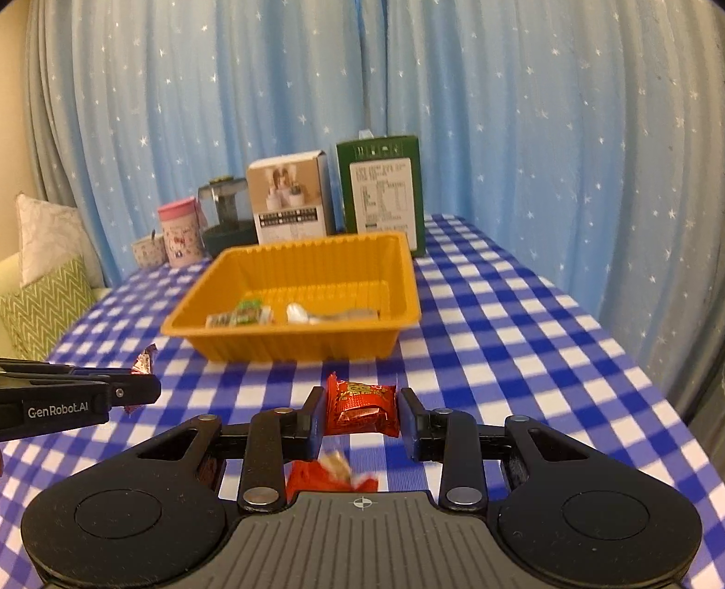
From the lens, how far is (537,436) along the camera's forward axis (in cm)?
7.6

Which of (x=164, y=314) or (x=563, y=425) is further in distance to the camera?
(x=164, y=314)

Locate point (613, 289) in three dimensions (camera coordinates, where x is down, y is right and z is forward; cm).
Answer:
(-2.5, 75.6, 84.4)

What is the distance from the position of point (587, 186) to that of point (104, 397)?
0.99 m

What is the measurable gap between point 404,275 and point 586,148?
706 millimetres

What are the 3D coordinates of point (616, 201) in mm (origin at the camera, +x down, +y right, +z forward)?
(-265, 690, 736)

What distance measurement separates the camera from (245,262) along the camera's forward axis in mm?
496

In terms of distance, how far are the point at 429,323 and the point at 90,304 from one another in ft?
4.16

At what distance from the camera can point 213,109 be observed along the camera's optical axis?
0.81 m

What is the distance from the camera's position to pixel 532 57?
60.1cm

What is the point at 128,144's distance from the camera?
0.91 metres

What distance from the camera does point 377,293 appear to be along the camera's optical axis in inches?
18.51

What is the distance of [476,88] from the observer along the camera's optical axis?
0.69 metres

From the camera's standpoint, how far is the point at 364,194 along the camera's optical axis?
0.52 metres

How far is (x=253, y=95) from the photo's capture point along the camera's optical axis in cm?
78.5

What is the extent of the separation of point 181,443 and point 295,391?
0.837 feet

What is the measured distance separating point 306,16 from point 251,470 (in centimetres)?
87.0

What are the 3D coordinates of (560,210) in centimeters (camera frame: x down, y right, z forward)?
(-22.2, 50.5, 76.8)

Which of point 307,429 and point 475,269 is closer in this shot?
point 307,429

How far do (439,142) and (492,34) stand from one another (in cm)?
32.2

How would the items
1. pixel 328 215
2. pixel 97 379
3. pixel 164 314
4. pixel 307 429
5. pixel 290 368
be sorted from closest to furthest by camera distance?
1. pixel 307 429
2. pixel 97 379
3. pixel 290 368
4. pixel 164 314
5. pixel 328 215

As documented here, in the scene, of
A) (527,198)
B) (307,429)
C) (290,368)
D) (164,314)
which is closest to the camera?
(307,429)
